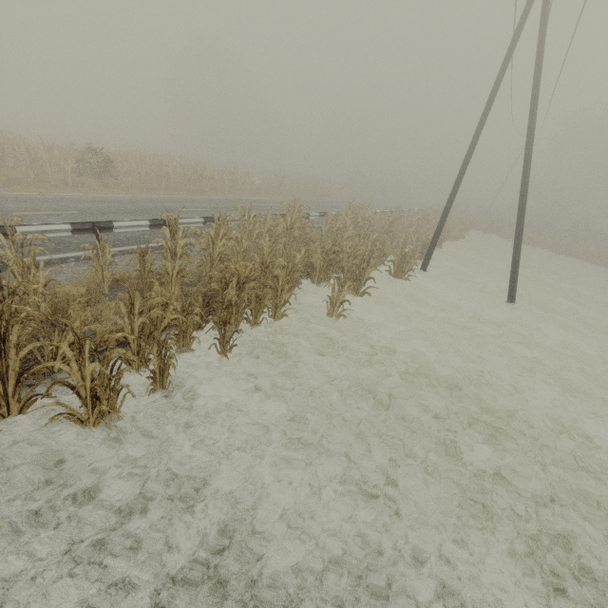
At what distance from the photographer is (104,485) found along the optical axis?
362 centimetres

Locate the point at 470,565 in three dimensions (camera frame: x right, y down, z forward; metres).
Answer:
(2.01, 3.16, 3.67)

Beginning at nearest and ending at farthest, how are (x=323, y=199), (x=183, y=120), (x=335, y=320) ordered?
1. (x=335, y=320)
2. (x=323, y=199)
3. (x=183, y=120)

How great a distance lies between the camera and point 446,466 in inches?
193

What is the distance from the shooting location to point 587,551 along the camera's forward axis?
4129 millimetres

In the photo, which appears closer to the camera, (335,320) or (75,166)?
(335,320)

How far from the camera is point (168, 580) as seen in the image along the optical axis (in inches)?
117

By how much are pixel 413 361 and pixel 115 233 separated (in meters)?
9.58

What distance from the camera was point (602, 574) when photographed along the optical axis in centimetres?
390

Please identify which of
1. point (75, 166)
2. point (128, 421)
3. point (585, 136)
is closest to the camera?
point (128, 421)

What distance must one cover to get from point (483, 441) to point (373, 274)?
8577mm

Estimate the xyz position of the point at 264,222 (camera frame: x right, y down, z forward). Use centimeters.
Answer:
(-139, -287, 1073)

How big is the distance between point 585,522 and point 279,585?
4657 millimetres

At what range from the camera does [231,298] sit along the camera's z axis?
646cm

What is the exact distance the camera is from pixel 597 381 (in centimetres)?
858

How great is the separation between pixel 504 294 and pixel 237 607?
54.1ft

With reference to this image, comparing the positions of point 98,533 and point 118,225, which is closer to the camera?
point 98,533

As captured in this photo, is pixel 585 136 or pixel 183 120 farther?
pixel 183 120

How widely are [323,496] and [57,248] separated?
8.51m

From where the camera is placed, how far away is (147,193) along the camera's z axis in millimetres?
17547

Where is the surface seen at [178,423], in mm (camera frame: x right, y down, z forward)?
(-1902, 1802, 4594)
